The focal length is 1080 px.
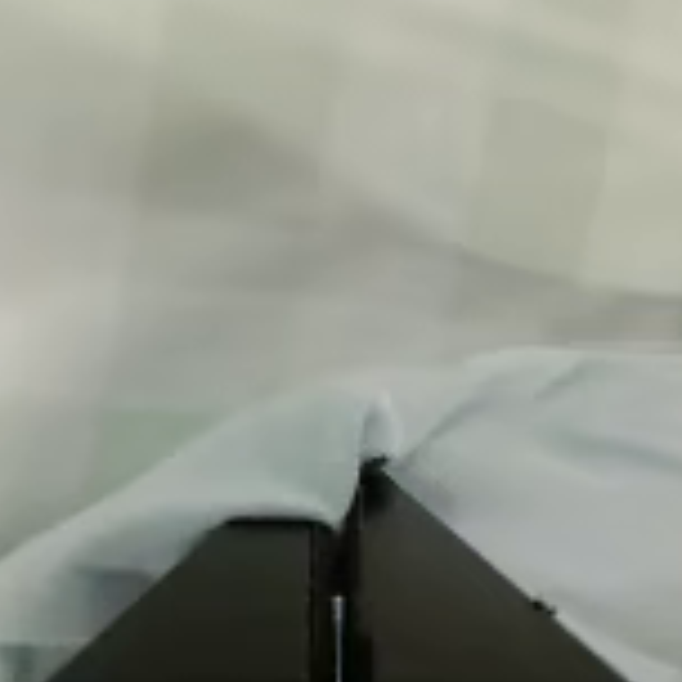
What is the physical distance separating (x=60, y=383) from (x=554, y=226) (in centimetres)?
12.5

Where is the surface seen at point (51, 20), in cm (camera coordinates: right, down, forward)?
(-5.2, -5.8, 19.4)

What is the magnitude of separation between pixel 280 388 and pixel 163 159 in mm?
55

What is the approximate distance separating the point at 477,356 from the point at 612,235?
0.051m

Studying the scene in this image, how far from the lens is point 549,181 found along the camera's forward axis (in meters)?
0.260

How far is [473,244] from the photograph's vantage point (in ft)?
0.825

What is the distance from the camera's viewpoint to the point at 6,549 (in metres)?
0.207

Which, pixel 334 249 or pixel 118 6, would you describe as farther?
pixel 334 249

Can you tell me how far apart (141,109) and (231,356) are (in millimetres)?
53

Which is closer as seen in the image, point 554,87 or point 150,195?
point 150,195

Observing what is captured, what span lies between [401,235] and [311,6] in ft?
0.175

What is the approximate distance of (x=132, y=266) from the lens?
0.690 feet

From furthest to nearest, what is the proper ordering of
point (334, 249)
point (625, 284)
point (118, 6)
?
point (625, 284) → point (334, 249) → point (118, 6)

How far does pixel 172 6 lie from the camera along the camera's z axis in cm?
20.4

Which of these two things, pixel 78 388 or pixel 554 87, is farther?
pixel 554 87

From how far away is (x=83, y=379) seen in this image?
0.209m

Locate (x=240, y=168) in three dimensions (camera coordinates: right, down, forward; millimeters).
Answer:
(-20, -35, 218)

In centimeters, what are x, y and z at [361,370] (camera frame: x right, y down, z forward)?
(0.5, 0.7, 24.1)

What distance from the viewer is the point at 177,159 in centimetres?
21.1

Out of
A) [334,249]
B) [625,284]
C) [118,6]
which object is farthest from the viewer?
[625,284]

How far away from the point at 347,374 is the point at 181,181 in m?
0.058

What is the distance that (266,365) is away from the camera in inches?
9.03

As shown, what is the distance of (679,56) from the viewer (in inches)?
10.80
